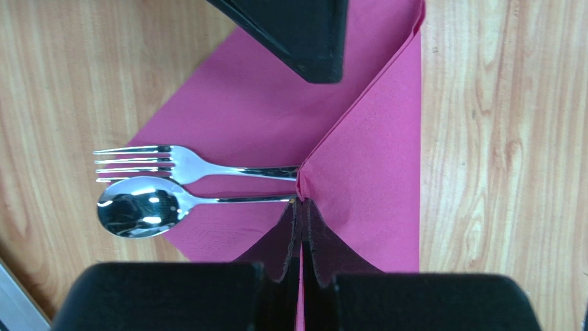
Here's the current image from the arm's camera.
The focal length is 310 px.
<question>If you stretched a string from the point at (7, 78) straight to the thin magenta-pink paper napkin at (368, 173), how long would it be? Roughly is fine. Tell me briefly.</question>
<answer>21 cm</answer>
<question>Is the separation between the point at (439, 170) and the camera under 9.2 cm?</question>
<answer>nope</answer>
<question>is the thin magenta-pink paper napkin at (368, 173) closer than 40 cm to the camera</question>
<answer>yep</answer>
<question>Could you tell me how far apart the point at (329, 28) and the point at (456, 97) really are? Roughly is fine. Tell me briefly.</question>
<answer>Just about 11 cm.</answer>
